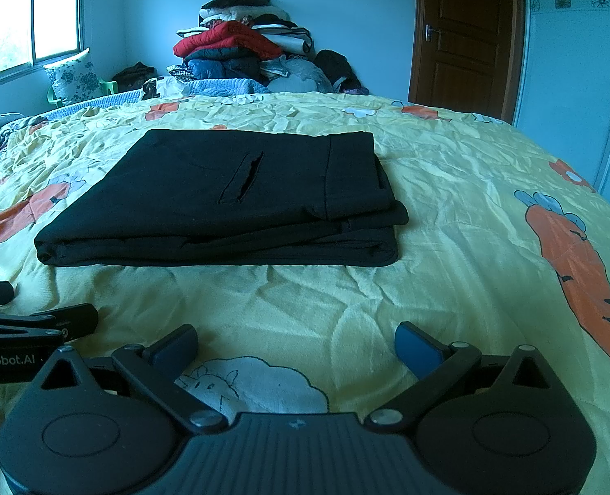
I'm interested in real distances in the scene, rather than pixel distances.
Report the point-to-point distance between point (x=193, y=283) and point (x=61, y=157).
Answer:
44.9 cm
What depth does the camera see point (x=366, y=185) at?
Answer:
22.2 cm
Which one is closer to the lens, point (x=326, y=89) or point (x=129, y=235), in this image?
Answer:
point (x=129, y=235)
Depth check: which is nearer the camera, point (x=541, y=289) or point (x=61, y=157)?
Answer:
point (x=541, y=289)
